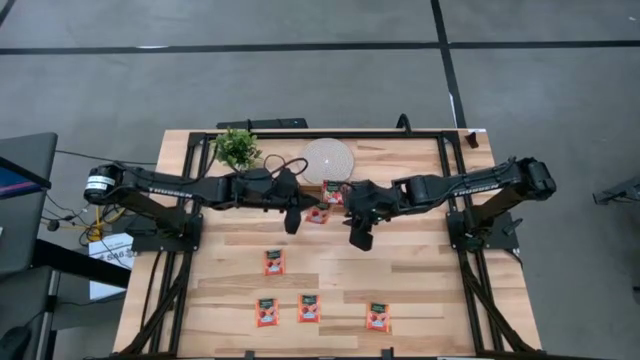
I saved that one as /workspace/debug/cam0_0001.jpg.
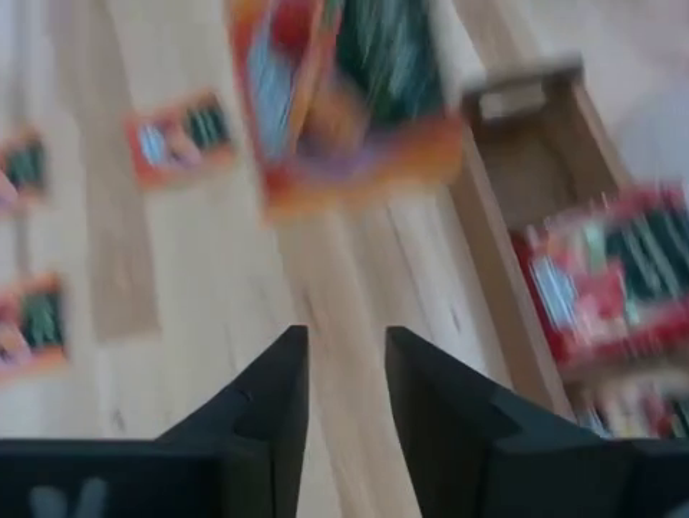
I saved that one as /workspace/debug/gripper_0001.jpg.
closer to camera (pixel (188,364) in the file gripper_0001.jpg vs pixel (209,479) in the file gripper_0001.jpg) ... pixel (209,479) in the file gripper_0001.jpg
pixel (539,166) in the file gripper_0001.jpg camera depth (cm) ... 31
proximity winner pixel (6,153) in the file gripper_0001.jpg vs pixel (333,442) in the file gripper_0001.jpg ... pixel (333,442) in the file gripper_0001.jpg
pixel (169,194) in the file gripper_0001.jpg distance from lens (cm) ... 33
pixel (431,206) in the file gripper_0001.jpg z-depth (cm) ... 31
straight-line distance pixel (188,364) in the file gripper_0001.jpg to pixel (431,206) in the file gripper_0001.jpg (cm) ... 19
